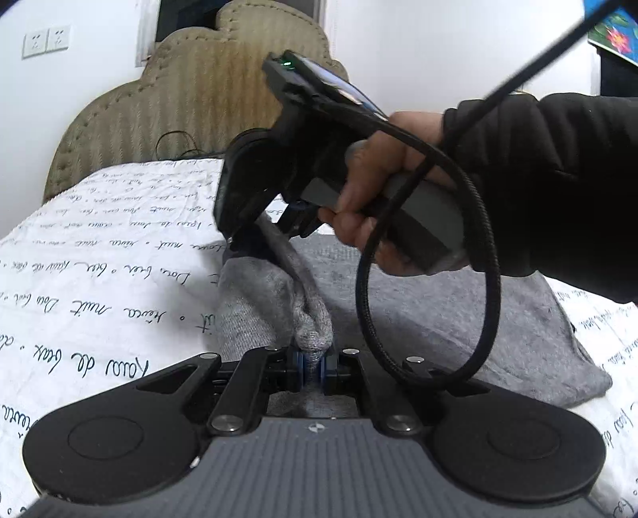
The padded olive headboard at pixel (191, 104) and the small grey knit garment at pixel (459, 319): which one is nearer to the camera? The small grey knit garment
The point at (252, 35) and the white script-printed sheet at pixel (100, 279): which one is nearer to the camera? The white script-printed sheet at pixel (100, 279)
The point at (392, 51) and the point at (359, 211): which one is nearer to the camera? The point at (359, 211)
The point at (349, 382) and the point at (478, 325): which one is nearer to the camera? The point at (349, 382)
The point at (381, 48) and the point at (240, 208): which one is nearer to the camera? The point at (240, 208)
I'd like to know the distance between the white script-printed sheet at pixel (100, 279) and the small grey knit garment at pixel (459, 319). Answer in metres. 0.354 metres
